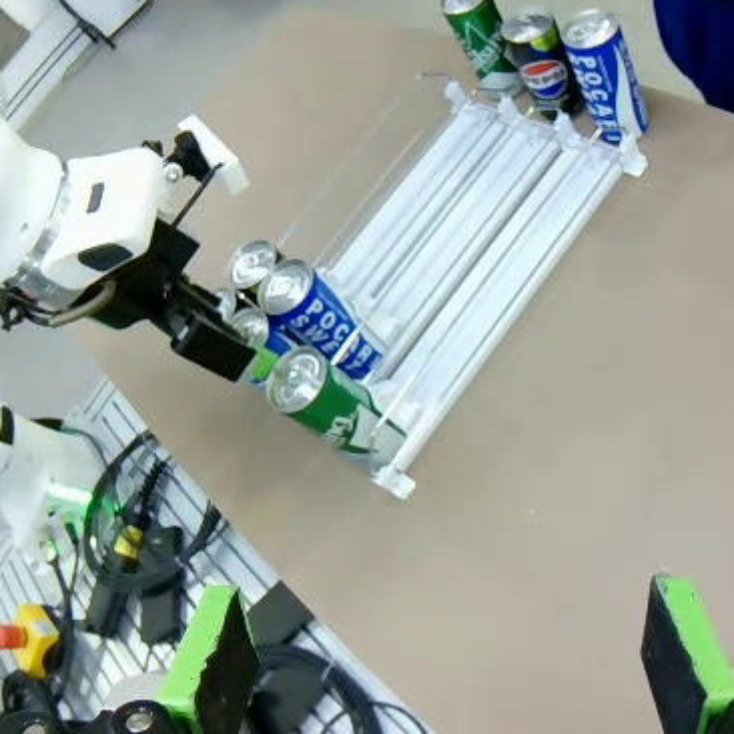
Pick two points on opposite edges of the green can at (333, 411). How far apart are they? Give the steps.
Physical size ≈ 4.6 cm
Endpoints: (320, 432), (354, 380)
Size in the image = sqrt((354 - 320)^2 + (432 - 380)^2) = 62 px
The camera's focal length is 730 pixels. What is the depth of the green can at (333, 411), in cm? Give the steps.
Depth = focal length * physical size / size in the image = 730 * 4.6 / 62 = 54.2 cm
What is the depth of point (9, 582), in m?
0.976
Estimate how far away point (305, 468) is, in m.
0.660
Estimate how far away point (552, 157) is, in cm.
69.0
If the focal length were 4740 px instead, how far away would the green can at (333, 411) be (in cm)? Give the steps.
Depth = focal length * physical size / size in the image = 4740 * 4.6 / 62 = 351.7 cm
